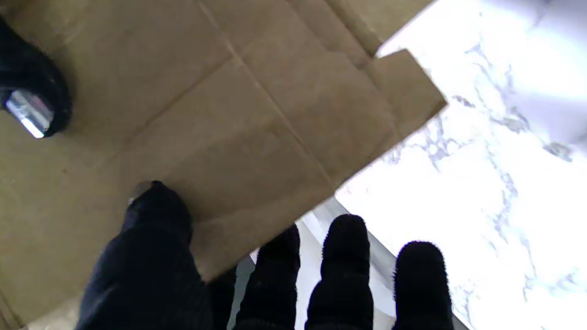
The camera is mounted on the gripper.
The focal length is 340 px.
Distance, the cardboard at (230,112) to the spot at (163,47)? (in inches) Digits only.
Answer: 1.4
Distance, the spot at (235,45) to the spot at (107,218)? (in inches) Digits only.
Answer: 3.2
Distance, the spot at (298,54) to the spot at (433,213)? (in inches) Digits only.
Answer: 9.9
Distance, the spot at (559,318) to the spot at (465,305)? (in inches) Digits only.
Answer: 4.5
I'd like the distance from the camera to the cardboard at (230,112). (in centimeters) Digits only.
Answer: 11.4
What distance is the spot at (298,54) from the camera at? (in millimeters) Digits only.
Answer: 115
